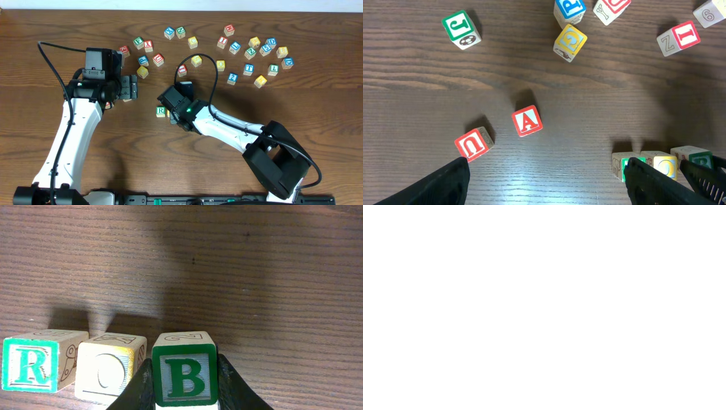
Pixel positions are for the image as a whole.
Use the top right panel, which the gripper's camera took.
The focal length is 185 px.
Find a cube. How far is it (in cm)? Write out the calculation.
Location: (527, 120)
Edges: (522, 108), (531, 133)
Apparent size = √((531 - 522)² + (133 - 108)²) = 27 px
Real size ≈ 3.1 cm
Depth = focal length × real size / apparent size = 185 × 3.1 / 27 = 21.2 cm
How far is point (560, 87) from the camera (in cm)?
25.1
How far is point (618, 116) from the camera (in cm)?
25.3
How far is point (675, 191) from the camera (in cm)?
6.1
